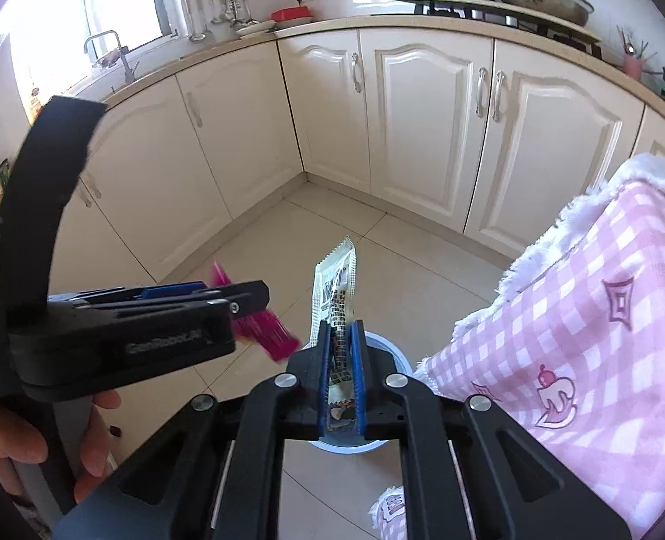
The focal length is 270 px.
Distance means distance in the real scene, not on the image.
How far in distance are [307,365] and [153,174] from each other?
940 mm

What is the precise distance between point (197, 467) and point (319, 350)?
6.2 cm

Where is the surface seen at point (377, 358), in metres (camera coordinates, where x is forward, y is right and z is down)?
(0.094, 0.016, 0.032)

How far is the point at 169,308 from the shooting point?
0.242 feet

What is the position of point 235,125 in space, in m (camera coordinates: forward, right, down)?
(0.874, -0.372, -0.542)

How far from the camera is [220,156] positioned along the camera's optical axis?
89.7 cm

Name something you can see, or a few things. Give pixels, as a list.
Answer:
- bright window [119, 13]
- pink checked tablecloth [592, 341]
- tap [126, 67]
- beige countertop [426, 22]

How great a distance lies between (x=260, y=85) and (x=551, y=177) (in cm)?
103.8

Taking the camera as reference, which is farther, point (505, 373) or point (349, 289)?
point (505, 373)

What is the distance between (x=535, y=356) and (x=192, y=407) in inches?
6.91

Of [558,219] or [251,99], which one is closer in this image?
[558,219]

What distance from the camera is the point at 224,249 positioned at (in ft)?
3.65

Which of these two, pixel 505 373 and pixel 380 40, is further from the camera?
pixel 380 40

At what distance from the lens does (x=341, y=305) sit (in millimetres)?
127

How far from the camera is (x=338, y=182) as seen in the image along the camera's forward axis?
115.9 centimetres

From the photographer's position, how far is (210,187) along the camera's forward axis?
0.94m

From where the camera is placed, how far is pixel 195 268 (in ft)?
3.47

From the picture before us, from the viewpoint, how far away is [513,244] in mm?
738
